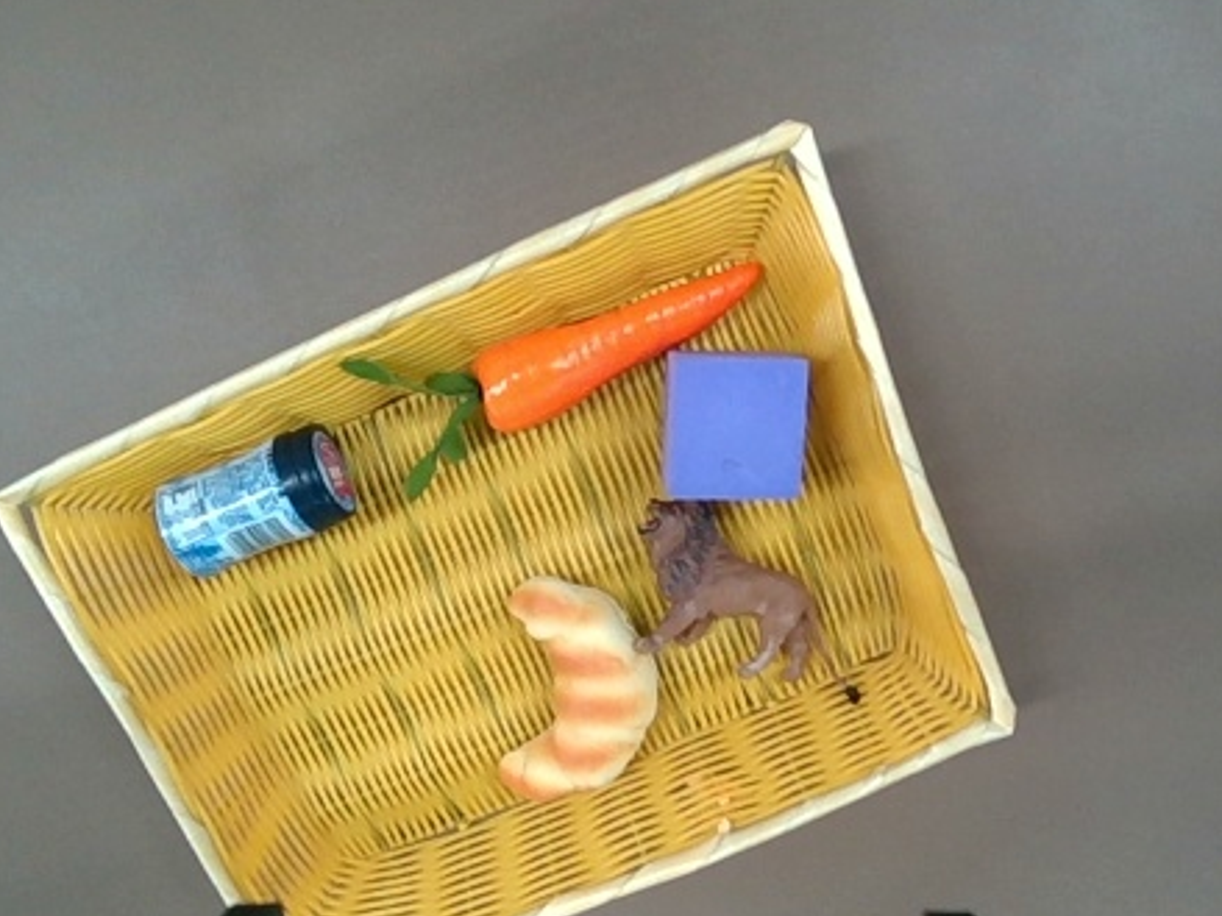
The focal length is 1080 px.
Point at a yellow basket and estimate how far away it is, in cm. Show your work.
Position in the image: (123, 677)
Opposite edges: (150, 765), (902, 423)
Size in the image = sqrt((902 - 150)^2 + (765 - 423)^2) = 826 px
Real size: about 38.1 cm
Depth = focal length * real size / size in the image = 1080 * 38.1 / 826 = 49.8 cm
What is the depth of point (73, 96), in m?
0.496
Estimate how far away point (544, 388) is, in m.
0.490
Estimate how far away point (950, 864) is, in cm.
58.2
